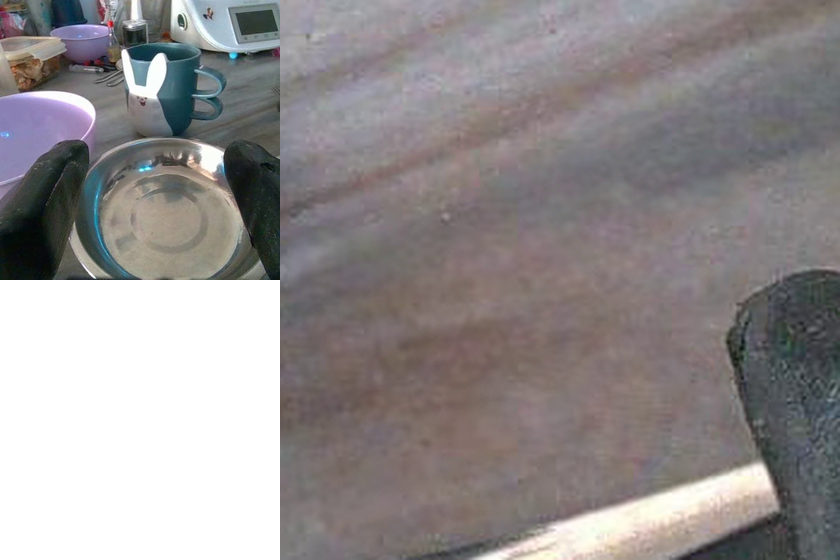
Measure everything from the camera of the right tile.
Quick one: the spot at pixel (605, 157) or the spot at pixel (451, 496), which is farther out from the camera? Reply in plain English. The spot at pixel (605, 157), by depth.
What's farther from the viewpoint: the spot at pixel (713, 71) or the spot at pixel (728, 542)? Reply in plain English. The spot at pixel (713, 71) is farther.
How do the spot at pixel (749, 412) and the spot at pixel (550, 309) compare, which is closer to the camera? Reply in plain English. The spot at pixel (749, 412) is closest.
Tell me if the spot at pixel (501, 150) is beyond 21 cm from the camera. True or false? false
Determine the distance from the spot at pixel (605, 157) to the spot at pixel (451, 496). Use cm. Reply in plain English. Looks like 5.6 cm.
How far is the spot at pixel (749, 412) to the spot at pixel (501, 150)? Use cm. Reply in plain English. It's about 6.9 cm.
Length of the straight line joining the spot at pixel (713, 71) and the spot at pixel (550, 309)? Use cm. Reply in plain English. Roughly 4.5 cm.
